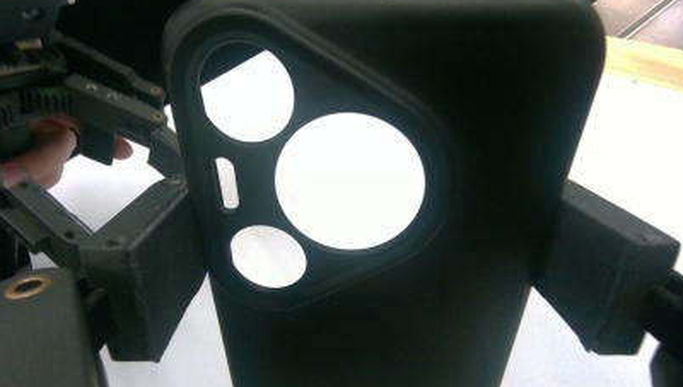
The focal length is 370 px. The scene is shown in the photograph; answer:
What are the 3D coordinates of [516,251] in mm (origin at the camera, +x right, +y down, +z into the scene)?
(40, 13, 86)

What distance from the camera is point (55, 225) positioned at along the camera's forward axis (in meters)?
0.130

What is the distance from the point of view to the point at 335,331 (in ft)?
0.311

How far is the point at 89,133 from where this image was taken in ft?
0.662

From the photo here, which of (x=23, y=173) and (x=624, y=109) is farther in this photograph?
(x=624, y=109)

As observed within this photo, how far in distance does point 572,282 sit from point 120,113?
0.651 ft

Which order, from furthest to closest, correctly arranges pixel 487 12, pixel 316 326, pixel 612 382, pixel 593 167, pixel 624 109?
pixel 624 109
pixel 593 167
pixel 612 382
pixel 316 326
pixel 487 12

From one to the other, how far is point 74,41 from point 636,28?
2.046m

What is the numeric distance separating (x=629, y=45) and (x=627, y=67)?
0.141ft

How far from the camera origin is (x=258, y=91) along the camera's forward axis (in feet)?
1.482

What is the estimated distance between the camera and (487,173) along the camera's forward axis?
7.9 cm

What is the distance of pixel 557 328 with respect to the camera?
0.202 m

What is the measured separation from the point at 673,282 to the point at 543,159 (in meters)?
0.032

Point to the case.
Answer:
(381, 249)

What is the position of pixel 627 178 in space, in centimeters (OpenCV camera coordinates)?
(19.6, -1.0, 25.9)

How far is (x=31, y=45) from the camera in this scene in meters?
0.168

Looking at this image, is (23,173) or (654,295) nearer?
(654,295)

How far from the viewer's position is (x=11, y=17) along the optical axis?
6.01 inches
